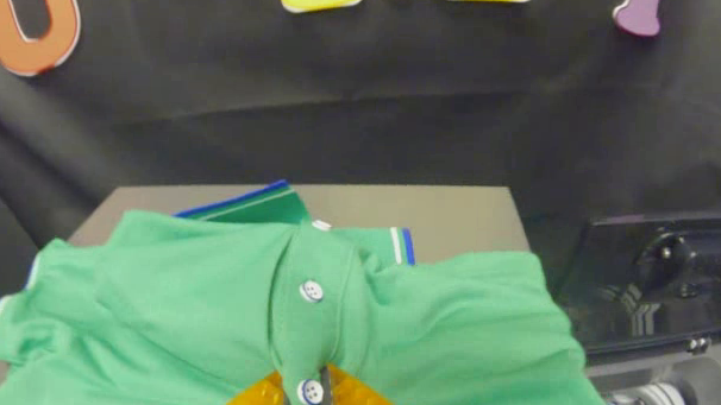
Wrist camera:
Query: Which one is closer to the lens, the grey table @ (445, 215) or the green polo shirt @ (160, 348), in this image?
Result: green polo shirt
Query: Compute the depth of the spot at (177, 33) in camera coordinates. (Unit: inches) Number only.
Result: 19.4
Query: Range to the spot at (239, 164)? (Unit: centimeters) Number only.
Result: 67.4
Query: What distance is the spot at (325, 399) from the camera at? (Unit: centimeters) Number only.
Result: 11.3
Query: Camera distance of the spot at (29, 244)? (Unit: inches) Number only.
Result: 26.9
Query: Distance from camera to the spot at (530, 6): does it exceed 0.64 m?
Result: no
